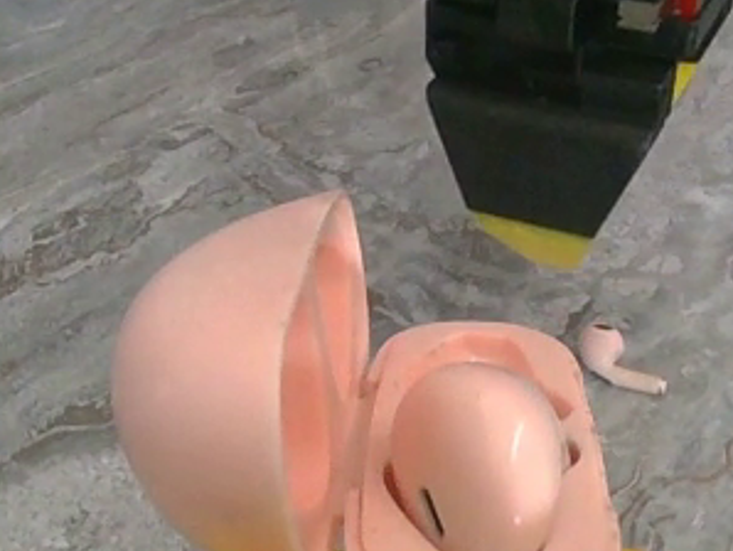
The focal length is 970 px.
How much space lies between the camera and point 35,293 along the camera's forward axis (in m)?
0.390

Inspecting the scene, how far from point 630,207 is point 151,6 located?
1.101 ft

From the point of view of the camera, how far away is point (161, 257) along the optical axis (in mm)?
398

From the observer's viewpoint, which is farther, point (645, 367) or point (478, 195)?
point (645, 367)

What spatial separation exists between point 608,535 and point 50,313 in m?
0.341

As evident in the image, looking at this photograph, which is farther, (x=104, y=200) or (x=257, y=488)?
(x=104, y=200)

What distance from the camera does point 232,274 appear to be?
0.074m

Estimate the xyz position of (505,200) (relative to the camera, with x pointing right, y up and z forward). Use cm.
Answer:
(3.8, 2.0, 26.0)

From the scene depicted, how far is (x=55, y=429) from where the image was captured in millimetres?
334

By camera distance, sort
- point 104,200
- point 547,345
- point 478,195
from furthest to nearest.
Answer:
point 104,200 → point 478,195 → point 547,345

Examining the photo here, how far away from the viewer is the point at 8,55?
1.819 feet

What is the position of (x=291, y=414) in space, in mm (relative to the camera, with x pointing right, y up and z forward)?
(-5, -10, 72)

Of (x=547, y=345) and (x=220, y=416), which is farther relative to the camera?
(x=547, y=345)

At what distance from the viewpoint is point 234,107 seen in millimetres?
483

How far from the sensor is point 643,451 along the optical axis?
29.4cm

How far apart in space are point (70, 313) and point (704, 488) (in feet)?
0.783

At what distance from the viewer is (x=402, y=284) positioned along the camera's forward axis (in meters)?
0.367

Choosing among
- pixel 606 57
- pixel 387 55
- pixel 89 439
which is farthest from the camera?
pixel 387 55

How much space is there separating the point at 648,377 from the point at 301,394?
0.842 ft

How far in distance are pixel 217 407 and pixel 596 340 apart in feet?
0.899

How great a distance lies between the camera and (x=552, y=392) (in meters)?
0.086

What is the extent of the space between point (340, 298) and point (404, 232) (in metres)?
0.300

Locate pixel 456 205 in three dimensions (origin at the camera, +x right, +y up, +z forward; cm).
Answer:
(3.8, 2.9, 40.1)
